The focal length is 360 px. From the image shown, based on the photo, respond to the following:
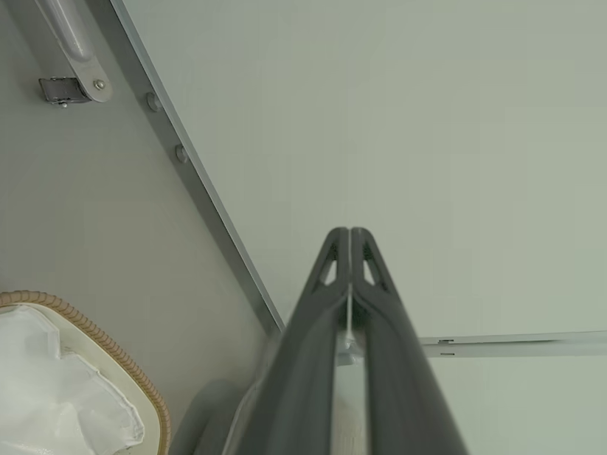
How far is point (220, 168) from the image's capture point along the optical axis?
0.700 meters

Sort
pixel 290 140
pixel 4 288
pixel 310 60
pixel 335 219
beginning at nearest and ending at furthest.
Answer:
pixel 4 288, pixel 310 60, pixel 290 140, pixel 335 219

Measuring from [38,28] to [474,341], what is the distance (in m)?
1.015

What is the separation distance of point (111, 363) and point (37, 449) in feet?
0.397

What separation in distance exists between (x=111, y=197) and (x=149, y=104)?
21.1cm

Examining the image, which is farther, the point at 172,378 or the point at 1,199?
the point at 172,378

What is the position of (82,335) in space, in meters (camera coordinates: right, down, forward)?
(-0.232, 0.114, 0.398)

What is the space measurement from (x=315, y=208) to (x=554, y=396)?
81.9 cm

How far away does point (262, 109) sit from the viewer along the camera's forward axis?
60.7cm

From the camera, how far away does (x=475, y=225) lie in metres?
0.636

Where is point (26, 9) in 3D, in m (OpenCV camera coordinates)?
(-0.382, -0.302, 0.502)

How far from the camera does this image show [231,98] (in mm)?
609

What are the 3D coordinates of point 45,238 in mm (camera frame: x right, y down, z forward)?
(-346, 14, 508)

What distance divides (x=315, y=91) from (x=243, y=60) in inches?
4.86

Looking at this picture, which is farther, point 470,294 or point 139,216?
point 470,294

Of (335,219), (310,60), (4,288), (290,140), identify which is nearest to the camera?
(4,288)

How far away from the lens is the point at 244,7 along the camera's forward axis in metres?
0.518

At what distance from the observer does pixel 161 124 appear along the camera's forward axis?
730 mm

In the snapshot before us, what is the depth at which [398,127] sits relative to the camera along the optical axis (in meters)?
0.563

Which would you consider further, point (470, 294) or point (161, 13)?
point (470, 294)

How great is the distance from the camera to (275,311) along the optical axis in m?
0.921

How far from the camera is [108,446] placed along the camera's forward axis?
1.509 feet

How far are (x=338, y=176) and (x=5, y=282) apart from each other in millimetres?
494
